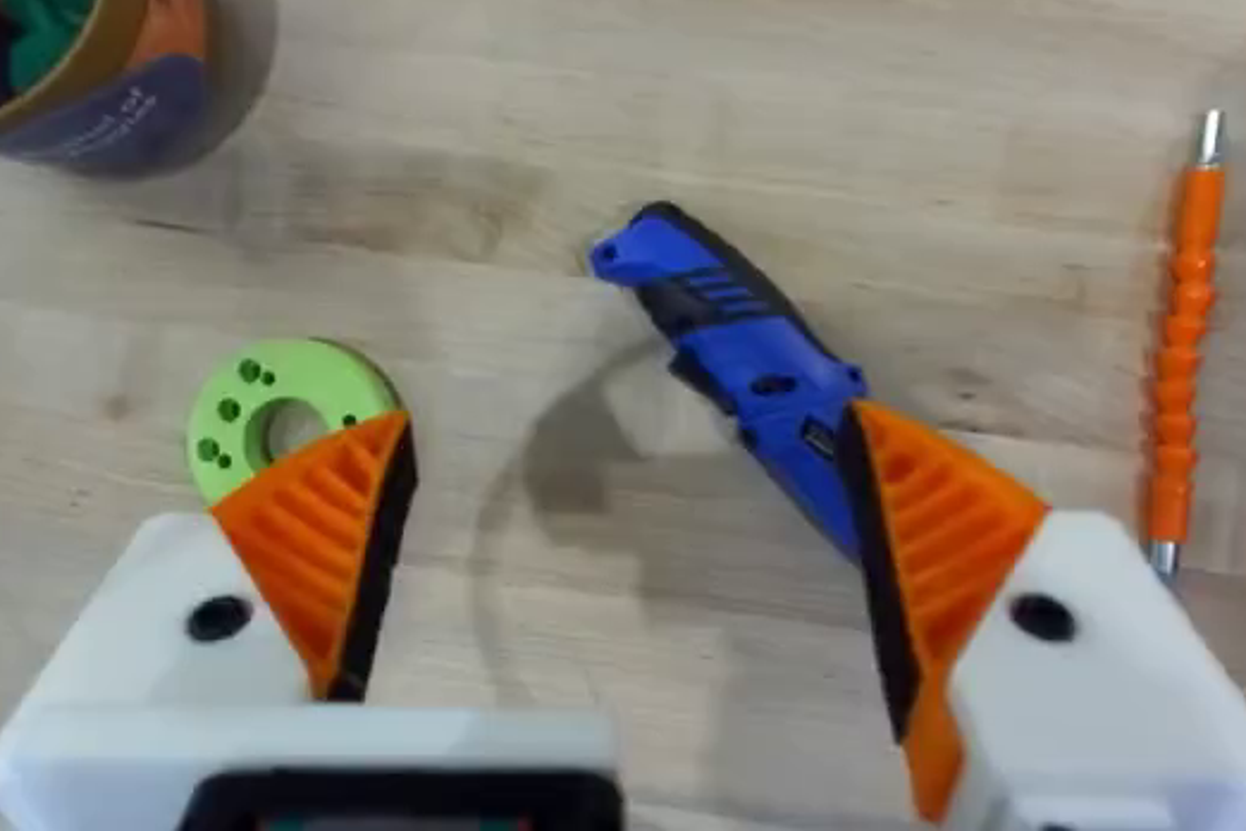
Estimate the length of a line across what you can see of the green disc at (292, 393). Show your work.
True span ≈ 8.4 cm
Edges: (188, 448), (361, 357)
Span in pixels = sqrt((361 - 188)^2 + (448 - 357)^2) = 195 px
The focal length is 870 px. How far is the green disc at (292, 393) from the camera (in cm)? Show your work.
Depth = focal length * true span / span in pixels = 870 * 8.4 / 195 = 37.5 cm
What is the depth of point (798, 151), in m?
0.38
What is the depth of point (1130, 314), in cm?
37.6
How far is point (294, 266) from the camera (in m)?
0.39
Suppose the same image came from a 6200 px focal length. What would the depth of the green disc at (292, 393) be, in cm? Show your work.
Depth = focal length * true span / span in pixels = 6200 * 8.4 / 195 = 267.1 cm
